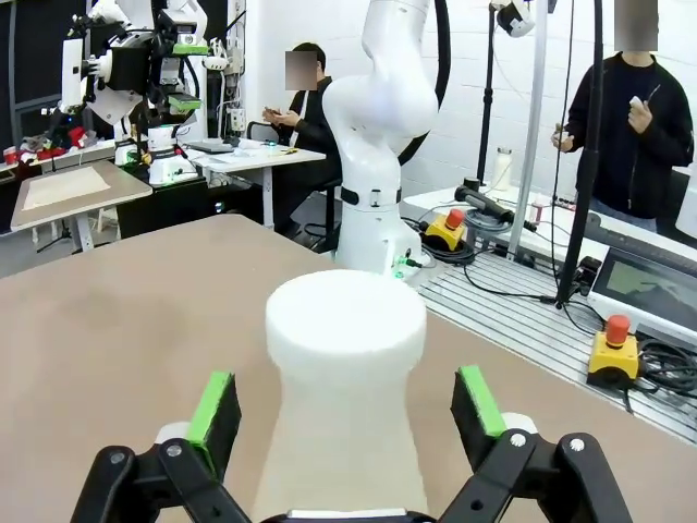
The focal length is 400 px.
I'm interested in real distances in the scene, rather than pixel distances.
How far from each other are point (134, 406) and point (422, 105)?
56.7 centimetres

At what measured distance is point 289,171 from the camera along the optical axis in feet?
7.102

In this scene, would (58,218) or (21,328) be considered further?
(58,218)

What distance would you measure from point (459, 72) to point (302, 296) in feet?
8.877

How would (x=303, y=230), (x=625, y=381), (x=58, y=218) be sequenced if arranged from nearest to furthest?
(x=625, y=381) → (x=58, y=218) → (x=303, y=230)

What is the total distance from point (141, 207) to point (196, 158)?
366 millimetres

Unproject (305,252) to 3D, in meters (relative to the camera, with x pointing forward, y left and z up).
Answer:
(0.587, 0.062, 0.025)

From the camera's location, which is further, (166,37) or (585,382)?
(585,382)

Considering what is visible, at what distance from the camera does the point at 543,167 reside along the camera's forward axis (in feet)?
6.722

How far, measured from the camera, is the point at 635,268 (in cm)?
74.3

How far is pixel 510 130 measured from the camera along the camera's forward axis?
2197 millimetres

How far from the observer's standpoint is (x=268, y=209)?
190.3cm

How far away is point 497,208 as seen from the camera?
3.189 feet

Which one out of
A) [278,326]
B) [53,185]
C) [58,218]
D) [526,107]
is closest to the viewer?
[278,326]

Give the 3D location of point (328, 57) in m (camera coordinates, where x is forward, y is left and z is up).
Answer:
(3.236, 0.167, 1.928)

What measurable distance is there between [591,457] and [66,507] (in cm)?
30.1

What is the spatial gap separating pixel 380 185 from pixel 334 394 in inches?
24.46

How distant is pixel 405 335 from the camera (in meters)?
0.111

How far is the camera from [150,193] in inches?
54.00

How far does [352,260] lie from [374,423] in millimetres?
657

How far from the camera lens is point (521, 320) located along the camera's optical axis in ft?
2.195

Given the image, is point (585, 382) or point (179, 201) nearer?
point (585, 382)

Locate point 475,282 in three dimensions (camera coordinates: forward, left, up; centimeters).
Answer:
(80.2, -27.2, -2.9)
